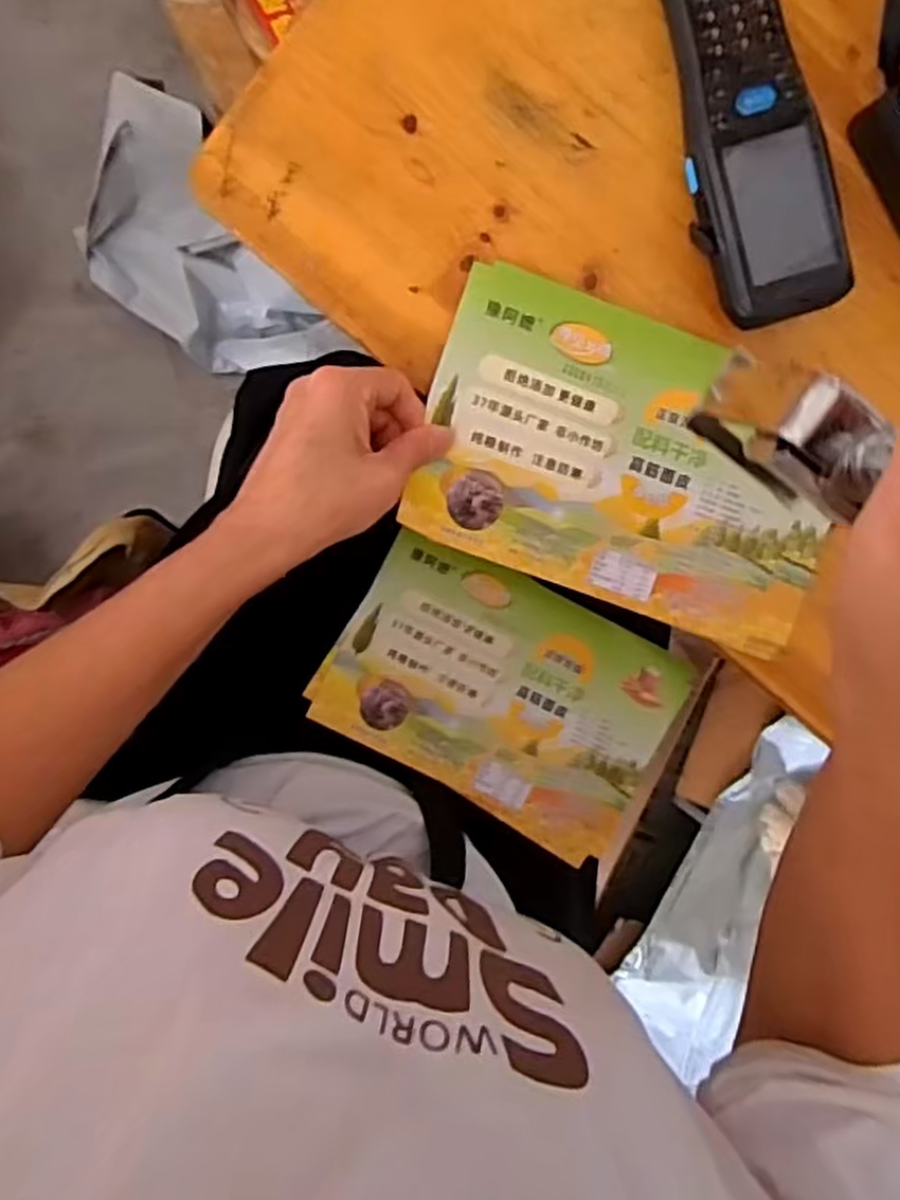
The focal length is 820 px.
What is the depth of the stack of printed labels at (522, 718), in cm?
52.8
